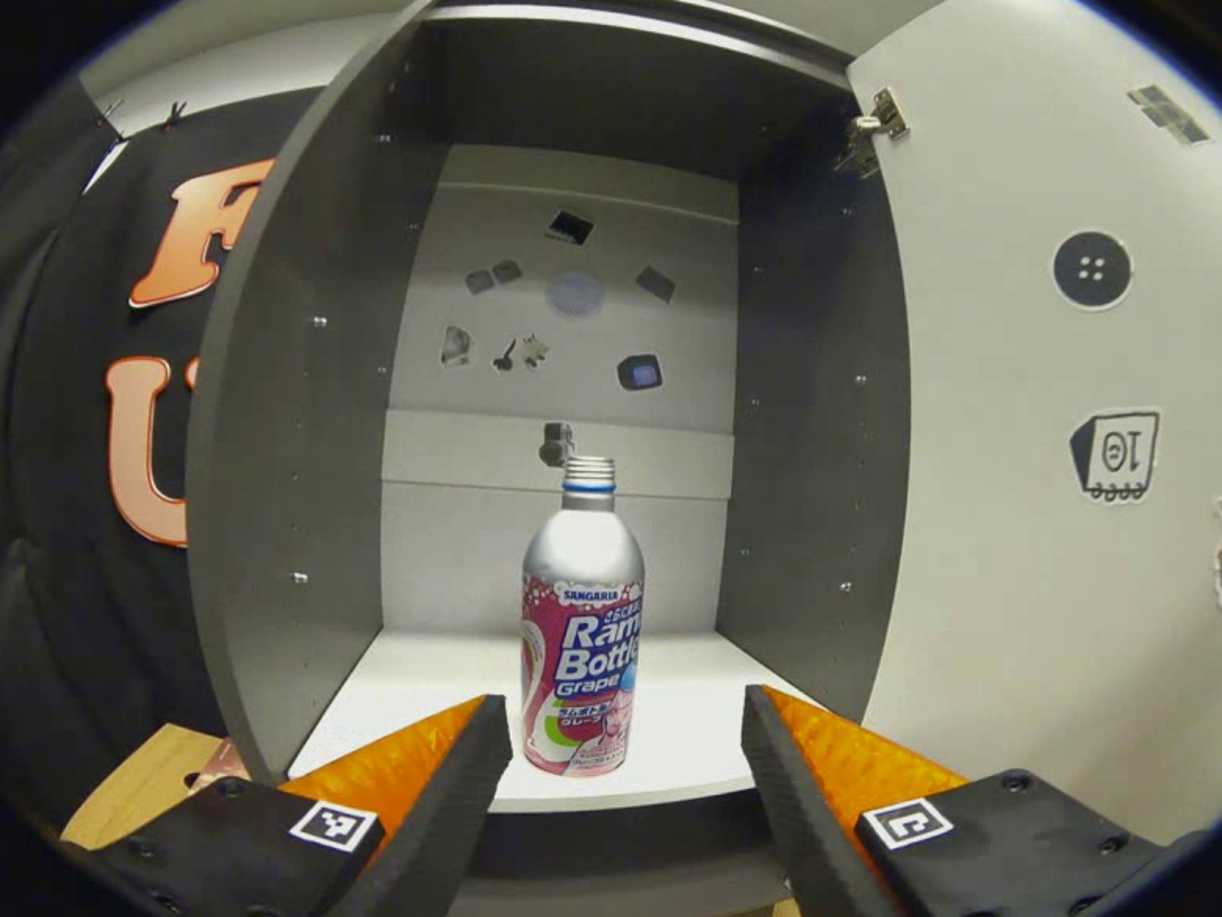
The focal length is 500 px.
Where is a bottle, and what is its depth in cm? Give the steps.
Location: (584, 642)
Endpoints: (522, 613), (642, 618)
Size in the image = √((642 − 522)² + (618 − 613)²) = 120 px
True size ≈ 6.0 cm
Depth = focal length × true size ÷ size in the image = 500 × 6.0 ÷ 120 = 25.0 cm
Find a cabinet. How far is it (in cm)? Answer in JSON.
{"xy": [298, 423], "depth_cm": 23.9}
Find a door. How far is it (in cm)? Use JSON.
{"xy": [1033, 562], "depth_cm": 15.9}
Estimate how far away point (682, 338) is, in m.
0.494
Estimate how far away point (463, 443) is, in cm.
44.8
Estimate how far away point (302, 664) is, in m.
0.233
